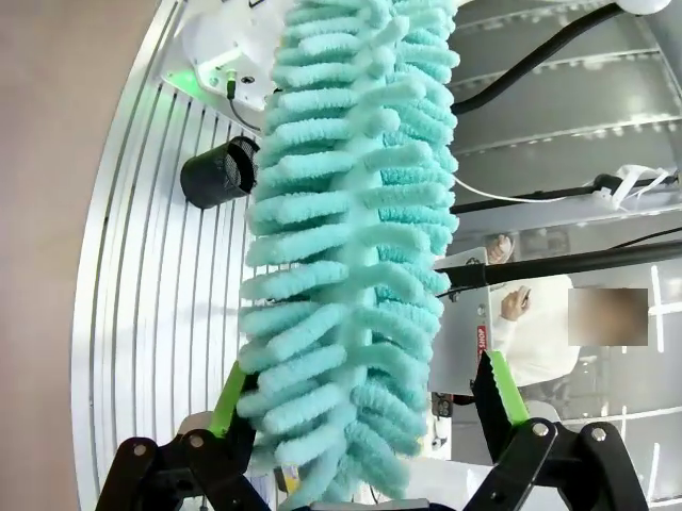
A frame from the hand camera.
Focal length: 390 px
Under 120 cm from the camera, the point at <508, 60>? no
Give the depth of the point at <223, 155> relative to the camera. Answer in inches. 19.1 in
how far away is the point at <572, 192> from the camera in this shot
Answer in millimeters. 1046 mm
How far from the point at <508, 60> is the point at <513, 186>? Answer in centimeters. 97.0 cm
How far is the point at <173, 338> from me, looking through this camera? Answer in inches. 18.7 in
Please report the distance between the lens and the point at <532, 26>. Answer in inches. 87.8 in
